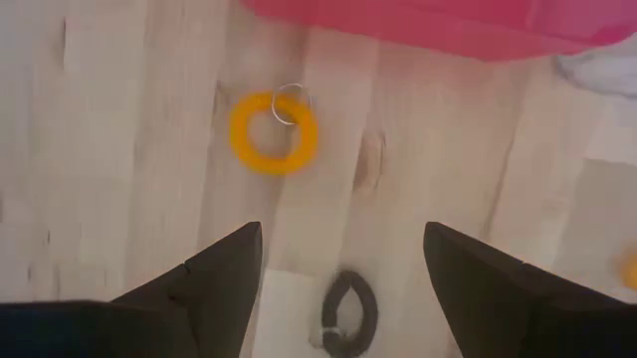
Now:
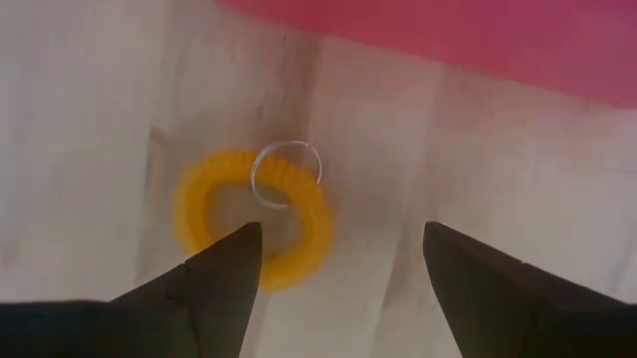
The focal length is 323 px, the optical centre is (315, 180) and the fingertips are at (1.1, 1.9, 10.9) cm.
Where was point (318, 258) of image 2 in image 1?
[312, 152]
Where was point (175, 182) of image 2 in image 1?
[229, 112]
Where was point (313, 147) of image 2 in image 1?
[306, 89]
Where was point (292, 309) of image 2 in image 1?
[298, 185]
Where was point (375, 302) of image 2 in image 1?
[348, 185]
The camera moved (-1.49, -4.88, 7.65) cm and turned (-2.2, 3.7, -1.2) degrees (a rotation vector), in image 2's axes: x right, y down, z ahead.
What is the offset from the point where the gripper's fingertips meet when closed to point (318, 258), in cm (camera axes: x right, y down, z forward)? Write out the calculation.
In image 1: (312, 152)
Lens distortion: small
Without the rotation = (312, 152) rotated by (2.2, -3.7, 1.2) degrees = (292, 139)
Shift in y = 139 - 258 = -119 px
Pixels from centre = 139 - 180 = -41 px
Depth = (focal length · move down - pixels from centre · move ahead) / shift = (323 · (-4.88) - (-41) · 7.65) / (-119) = (-1576.24 - (-313.65)) / (-119) = -1262.59 / (-119) = 10.6 cm
Right of the camera = (x - centre x) · depth / focal length = (318 - 315) · 10.6 / 323 = 0.1 cm
Down from the camera = (y - centre y) · depth / focal length = (258 - 180) · 10.6 / 323 = 2.6 cm
Offset = (right, down, depth) - fingertips = (0.1, 2.6, 10.6) - (1.1, 1.9, 10.9) = (-1.0, 0.7, -0.3) cm
If I closed now, would that point be between the fingertips? yes
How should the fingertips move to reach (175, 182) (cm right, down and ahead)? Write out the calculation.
In image 1: (229, 112)
Lens distortion: small
Without the rotation = (229, 112) rotated by (2.2, -3.7, 1.2) degrees = (207, 95)
Shift in y = 95 - 182 = -87 px
Pixels from centre = 95 - 180 = -85 px
Depth = (focal length · move down - pixels from centre · move ahead) / shift = (323 · (-4.88) - (-85) · 7.65) / (-87) = (-1576.24 - (-650.25)) / (-87) = -925.99 / (-87) = 10.6 cm
Right of the camera = (x - centre x) · depth / focal length = (175 - 315) · 10.6 / 323 = -4.6 cm
Down from the camera = (y - centre y) · depth / focal length = (182 - 180) · 10.6 / 323 = 0.1 cm
Offset = (right, down, depth) - fingertips = (-4.6, 0.1, 10.6) - (1.1, 1.9, 10.9) = (-5.7, -1.8, -0.3) cm
If I closed now, would that point be between the fingertips? no
